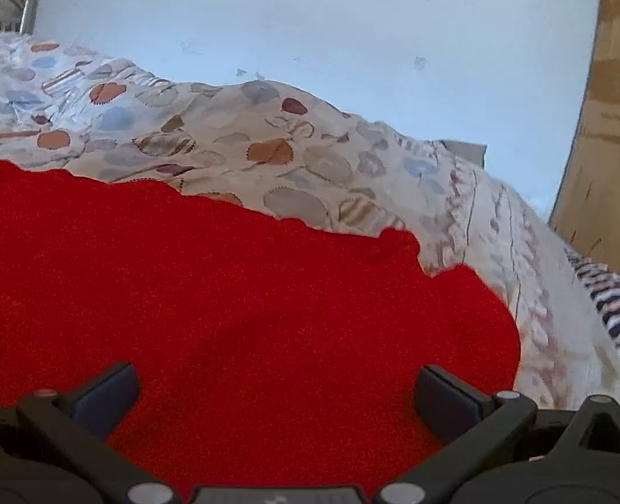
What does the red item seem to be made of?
Soft fabric
How far is the point at 484,228 located from the white wall near 330,8? No need to be exact.
113 centimetres
What's the z-distance of the white wall near 330,8 from the camera? No need to be exact.
129 centimetres
In terms of distance from the camera, by what margin does the point at 585,139 exceed the point at 484,228? No need to be exact.
68 centimetres
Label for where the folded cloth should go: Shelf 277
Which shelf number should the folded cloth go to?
Shelf 277
What is the distance between the camera and the point at 529,146? No need to be exact.
131 centimetres
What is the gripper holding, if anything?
The gripper's jaws are open and don't appear to be holding anything.
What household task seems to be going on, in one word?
Folding
